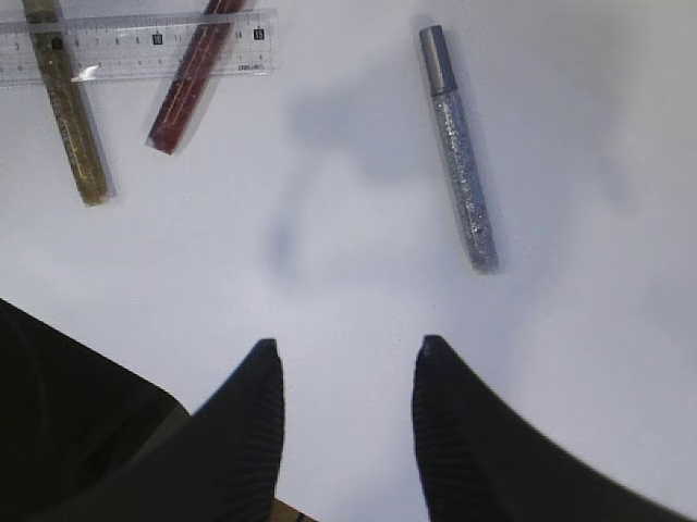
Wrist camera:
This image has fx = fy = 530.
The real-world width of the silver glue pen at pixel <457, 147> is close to 1.6 cm.
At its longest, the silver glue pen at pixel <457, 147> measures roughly 12.9 cm.
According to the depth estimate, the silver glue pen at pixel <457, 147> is 27.4 cm from the camera.
